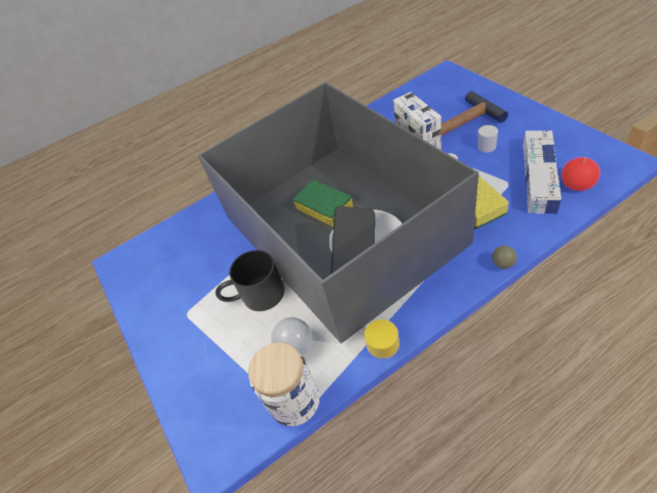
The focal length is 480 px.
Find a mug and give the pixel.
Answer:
(253, 273)

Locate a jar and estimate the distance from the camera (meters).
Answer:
[283,383], 0.620 meters

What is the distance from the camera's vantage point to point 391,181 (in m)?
0.967

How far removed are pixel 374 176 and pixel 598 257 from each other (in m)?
1.222

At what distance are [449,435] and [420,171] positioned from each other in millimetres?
980

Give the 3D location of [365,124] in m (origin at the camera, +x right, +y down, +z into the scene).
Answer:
(0.072, -0.234, 0.922)

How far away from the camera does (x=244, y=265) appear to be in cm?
85.2

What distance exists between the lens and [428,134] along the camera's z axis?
839 millimetres

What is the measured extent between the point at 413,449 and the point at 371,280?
0.972 m

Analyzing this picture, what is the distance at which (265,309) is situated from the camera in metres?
0.839

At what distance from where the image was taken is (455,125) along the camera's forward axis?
105.0 centimetres

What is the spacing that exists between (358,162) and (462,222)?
12.92 inches

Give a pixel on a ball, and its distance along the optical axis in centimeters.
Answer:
(504,257), 78.9 centimeters

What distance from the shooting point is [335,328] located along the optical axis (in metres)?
0.742

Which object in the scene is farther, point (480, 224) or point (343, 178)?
point (343, 178)

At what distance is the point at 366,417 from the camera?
1.566 m

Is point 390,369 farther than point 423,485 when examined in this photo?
No

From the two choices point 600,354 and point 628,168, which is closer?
point 628,168

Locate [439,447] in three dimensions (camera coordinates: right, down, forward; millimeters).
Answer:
(341, 614, 1471)

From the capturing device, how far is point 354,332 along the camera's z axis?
0.780 meters
